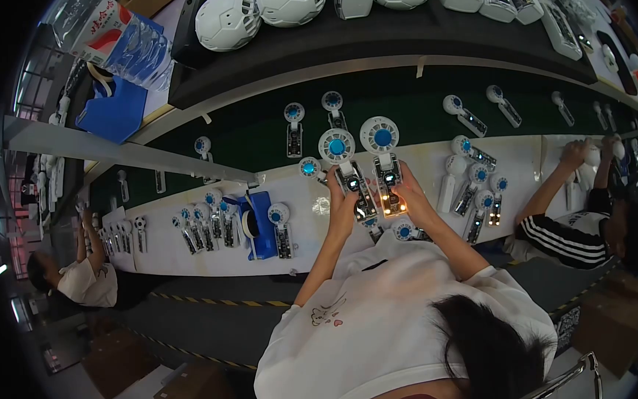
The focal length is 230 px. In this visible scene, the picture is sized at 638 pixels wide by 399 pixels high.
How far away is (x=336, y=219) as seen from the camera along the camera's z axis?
382 millimetres

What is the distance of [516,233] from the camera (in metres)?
0.526

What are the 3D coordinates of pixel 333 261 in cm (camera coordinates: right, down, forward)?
(2.5, 11.4, 40.6)

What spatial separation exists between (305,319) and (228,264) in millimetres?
510

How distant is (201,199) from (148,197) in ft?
1.134

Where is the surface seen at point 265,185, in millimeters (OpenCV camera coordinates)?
(-167, -45, 701)

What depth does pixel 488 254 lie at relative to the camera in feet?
3.540

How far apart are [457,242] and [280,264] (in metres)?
0.510

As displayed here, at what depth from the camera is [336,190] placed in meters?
0.395

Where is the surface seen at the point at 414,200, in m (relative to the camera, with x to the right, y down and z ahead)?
(0.153, 0.002, 0.344)

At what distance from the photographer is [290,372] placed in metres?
0.192

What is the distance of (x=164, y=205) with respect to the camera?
2.533 feet

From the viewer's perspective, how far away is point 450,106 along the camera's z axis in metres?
0.554

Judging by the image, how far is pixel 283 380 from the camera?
7.23 inches

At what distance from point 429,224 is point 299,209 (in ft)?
1.396

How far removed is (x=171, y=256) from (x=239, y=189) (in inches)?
17.53

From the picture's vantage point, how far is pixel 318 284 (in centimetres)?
40.9
